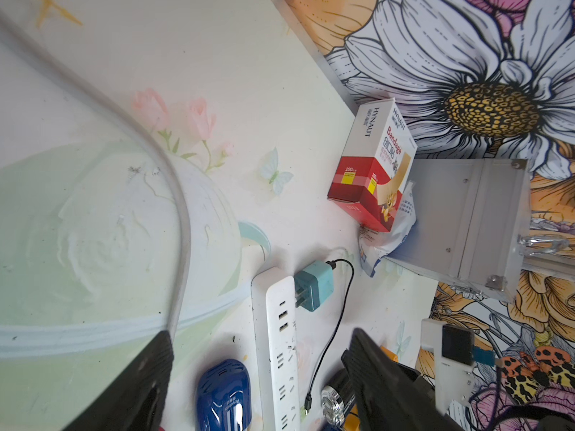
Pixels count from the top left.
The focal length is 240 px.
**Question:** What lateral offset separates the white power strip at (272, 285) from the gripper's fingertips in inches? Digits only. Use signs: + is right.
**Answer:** 0.3

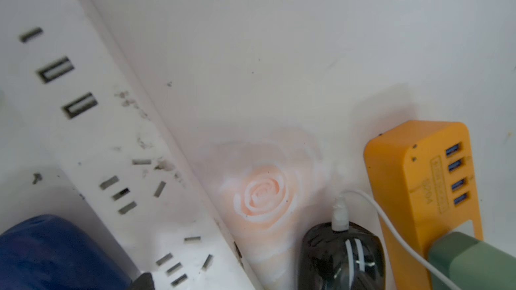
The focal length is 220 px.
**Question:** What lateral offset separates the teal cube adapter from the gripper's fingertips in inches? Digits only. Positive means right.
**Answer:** 4.5

